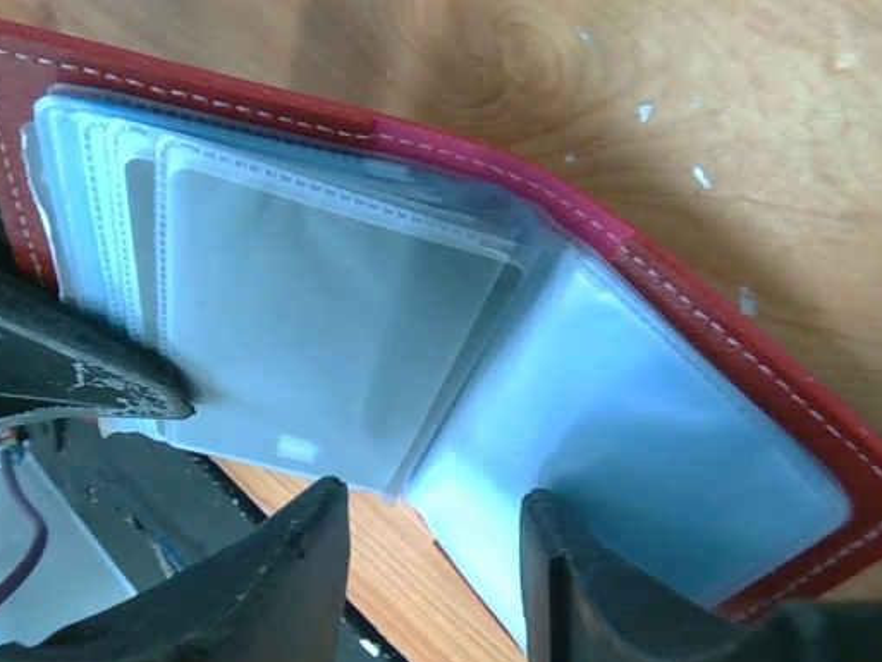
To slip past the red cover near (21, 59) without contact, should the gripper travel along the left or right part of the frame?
right
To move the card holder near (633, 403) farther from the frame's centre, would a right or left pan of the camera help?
left
